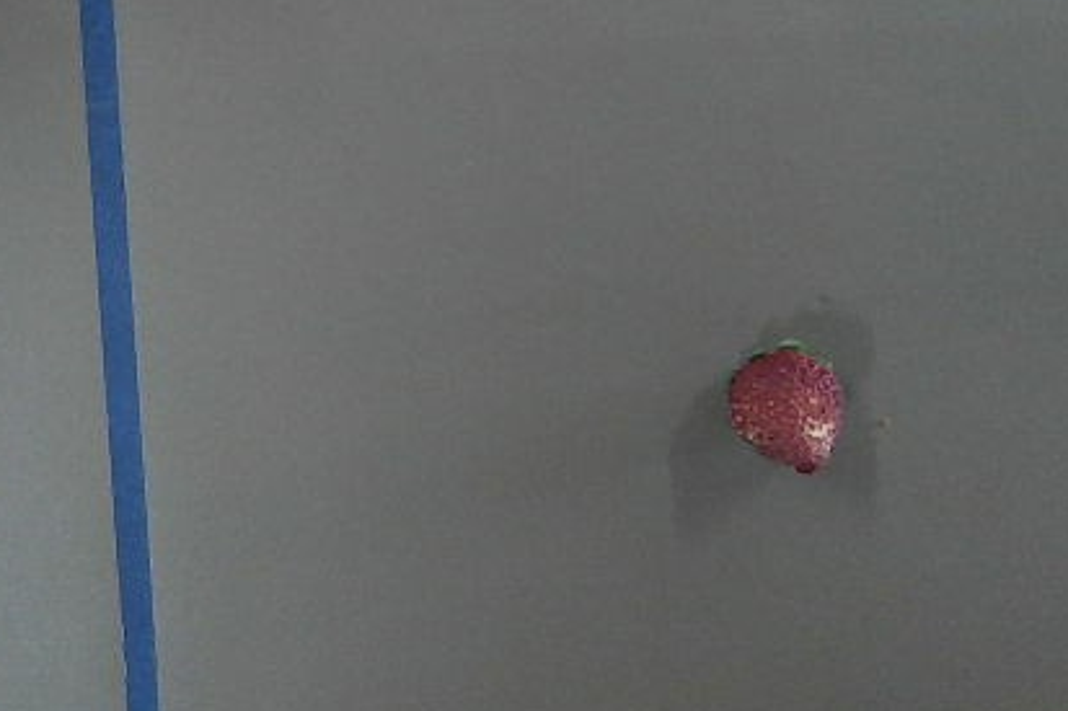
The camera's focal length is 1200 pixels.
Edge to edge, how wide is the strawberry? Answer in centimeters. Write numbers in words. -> Three centimetres.
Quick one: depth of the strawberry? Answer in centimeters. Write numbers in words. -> Thirty-three centimetres.
